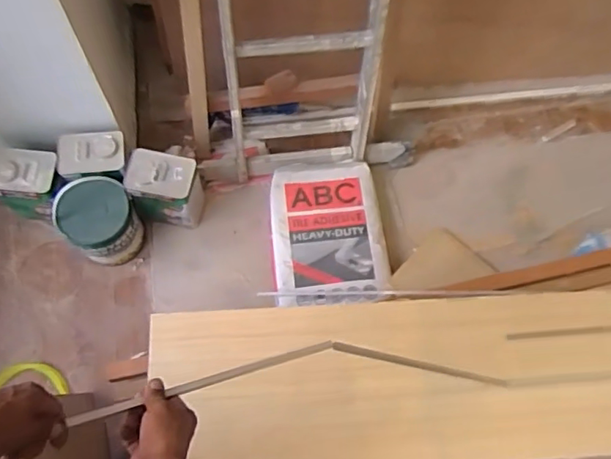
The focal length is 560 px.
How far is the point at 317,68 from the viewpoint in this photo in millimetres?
1457

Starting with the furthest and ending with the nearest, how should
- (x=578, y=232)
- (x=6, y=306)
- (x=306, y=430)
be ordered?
(x=578, y=232)
(x=6, y=306)
(x=306, y=430)

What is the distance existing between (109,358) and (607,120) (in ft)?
5.19

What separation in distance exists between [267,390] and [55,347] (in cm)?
60.2

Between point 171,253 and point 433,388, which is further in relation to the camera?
point 171,253

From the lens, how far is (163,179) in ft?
4.30

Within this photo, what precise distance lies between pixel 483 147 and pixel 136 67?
1.05 meters

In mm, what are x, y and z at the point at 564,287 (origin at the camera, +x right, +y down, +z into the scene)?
(610, 135, 1314)

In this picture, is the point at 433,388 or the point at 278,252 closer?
the point at 433,388

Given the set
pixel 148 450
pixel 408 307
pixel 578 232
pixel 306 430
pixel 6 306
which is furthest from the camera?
pixel 578 232

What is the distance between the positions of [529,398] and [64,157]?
1.17m

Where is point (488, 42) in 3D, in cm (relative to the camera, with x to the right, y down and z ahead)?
(52.8, -53.9, 161.1)

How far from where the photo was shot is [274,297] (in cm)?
138.1

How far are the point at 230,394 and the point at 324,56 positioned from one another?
853mm

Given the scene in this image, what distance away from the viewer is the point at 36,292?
56.08 inches

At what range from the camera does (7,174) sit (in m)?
1.28

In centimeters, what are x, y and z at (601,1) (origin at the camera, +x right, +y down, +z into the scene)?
(82.0, -63.1, 154.3)

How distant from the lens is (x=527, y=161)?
1.64 meters

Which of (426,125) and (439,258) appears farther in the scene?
(426,125)

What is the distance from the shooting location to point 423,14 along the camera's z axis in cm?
148.1

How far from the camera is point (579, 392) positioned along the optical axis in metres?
1.16

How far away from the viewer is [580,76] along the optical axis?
173.3cm

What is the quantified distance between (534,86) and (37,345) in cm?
159.0
